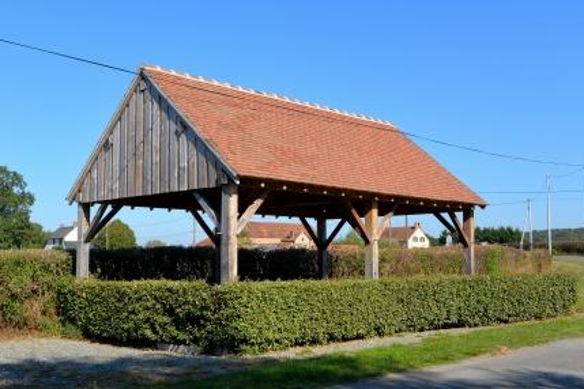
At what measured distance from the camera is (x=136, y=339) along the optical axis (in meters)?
14.1

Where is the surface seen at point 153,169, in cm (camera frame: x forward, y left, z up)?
(1531, 316, 58)

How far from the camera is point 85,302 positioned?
15399 millimetres

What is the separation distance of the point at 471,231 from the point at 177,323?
34.1 feet

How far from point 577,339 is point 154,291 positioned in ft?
29.6

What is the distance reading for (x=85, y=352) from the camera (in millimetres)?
13030

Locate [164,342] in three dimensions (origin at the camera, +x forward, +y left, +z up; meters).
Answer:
(13.56, 2.59, -2.99)

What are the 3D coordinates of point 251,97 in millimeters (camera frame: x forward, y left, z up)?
(17362, 1047, 2474)

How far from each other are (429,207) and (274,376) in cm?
1127

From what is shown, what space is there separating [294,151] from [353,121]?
534 centimetres

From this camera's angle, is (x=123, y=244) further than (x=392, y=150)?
Yes

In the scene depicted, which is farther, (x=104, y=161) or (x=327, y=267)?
(x=327, y=267)

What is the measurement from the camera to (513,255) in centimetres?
3377

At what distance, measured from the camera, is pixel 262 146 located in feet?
48.8

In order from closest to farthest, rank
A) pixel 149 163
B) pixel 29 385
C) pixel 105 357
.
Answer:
pixel 29 385, pixel 105 357, pixel 149 163

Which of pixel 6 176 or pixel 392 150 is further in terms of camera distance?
pixel 6 176

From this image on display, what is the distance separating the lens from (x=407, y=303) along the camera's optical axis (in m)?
16.2

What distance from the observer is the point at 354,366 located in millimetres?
10318

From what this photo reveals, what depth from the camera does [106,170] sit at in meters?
16.6

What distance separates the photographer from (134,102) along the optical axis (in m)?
16.1

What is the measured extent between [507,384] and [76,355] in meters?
7.72

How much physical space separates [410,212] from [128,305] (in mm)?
9582

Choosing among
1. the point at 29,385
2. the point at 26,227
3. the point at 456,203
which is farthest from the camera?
the point at 26,227
